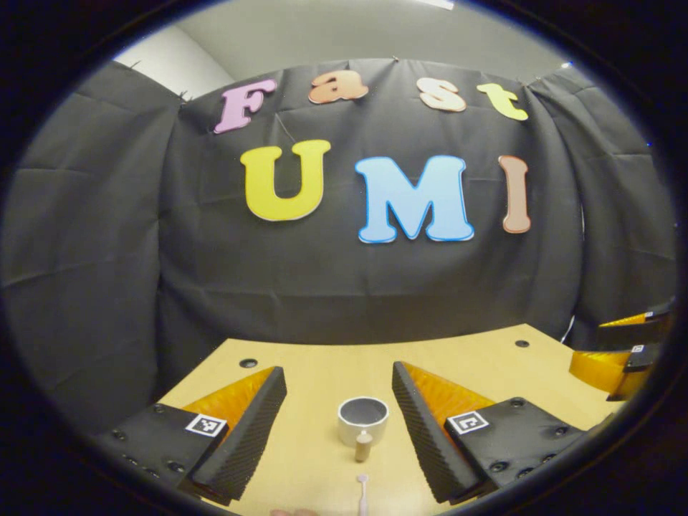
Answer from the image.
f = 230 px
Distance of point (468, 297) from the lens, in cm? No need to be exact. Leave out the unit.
65
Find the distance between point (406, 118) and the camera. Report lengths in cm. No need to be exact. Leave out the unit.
56
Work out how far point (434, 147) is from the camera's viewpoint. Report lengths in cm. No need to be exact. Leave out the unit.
58
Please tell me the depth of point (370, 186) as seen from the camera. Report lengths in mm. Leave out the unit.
591
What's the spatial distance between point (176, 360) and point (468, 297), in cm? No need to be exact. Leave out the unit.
115
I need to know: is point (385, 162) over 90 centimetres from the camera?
nope
